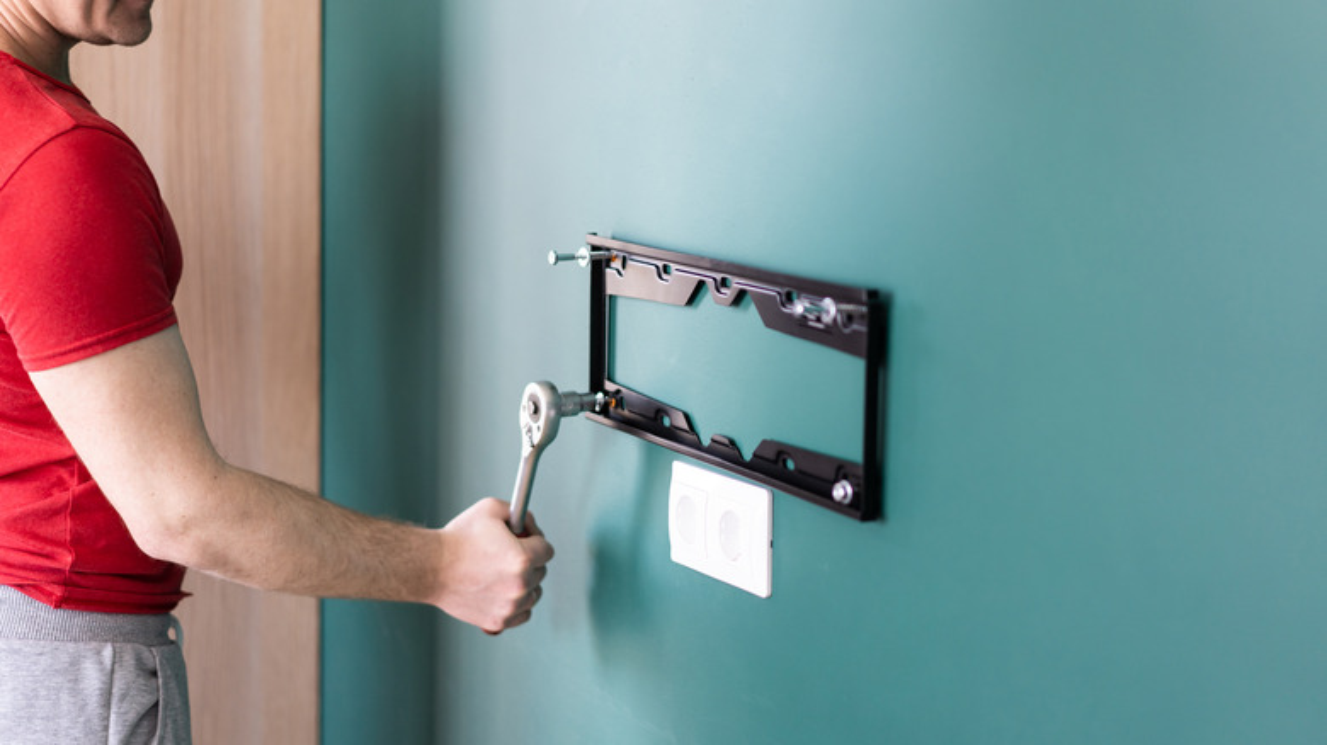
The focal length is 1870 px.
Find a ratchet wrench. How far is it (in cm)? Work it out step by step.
Pixel: (541, 436)
Endpoints: (507, 526), (558, 393)
Apparent size = √((558 − 507)² + (526 − 393)²) = 142 px
True size ≈ 12.5 cm
Distance from the camera = focal length × true size / apparent size = 1870 × 12.5 / 142 = 164.6 cm
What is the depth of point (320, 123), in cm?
217.7
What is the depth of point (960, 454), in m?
1.318
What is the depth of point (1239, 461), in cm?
116.3
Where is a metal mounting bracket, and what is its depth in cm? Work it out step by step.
Pixel: (778, 313)
Endpoints: (550, 255), (883, 449)
Apparent size = √((883 − 550)² + (449 − 255)²) = 385 px
True size ≈ 30.0 cm
Distance from the camera = focal length × true size / apparent size = 1870 × 30.0 / 385 = 145.7 cm
